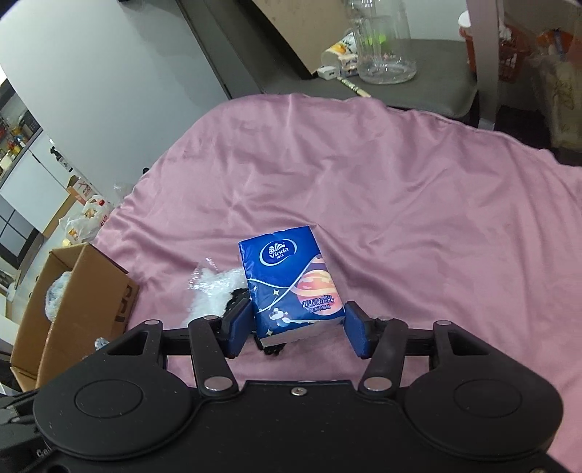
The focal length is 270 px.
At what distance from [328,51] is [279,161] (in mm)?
384

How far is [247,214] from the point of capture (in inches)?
11.53

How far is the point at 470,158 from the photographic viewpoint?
0.219 m

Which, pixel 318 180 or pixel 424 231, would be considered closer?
pixel 424 231

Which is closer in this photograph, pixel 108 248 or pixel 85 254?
pixel 85 254

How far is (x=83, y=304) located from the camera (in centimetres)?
22.0

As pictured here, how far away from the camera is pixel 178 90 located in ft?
3.955

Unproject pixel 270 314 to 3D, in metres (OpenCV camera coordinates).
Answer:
(-0.014, 0.037, 0.132)

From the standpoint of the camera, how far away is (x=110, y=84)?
2.985 ft

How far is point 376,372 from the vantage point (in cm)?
6.3

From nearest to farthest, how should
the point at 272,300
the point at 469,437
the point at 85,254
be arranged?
the point at 469,437 → the point at 272,300 → the point at 85,254

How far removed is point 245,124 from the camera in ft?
1.338

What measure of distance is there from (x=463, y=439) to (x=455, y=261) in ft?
0.572

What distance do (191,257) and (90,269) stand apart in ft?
0.406

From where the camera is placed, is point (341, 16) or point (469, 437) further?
point (341, 16)

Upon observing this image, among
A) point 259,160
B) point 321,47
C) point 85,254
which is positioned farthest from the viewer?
point 321,47

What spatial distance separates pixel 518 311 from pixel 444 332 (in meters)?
0.121

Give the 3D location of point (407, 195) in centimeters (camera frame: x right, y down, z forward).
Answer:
(9.9, -4.2, 23.2)

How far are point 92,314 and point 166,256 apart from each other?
0.118 m

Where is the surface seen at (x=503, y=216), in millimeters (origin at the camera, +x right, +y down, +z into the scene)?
(169, -20, 177)

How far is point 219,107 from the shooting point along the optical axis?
1.635ft

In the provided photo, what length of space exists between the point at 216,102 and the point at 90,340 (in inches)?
60.49

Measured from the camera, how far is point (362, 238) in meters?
0.231
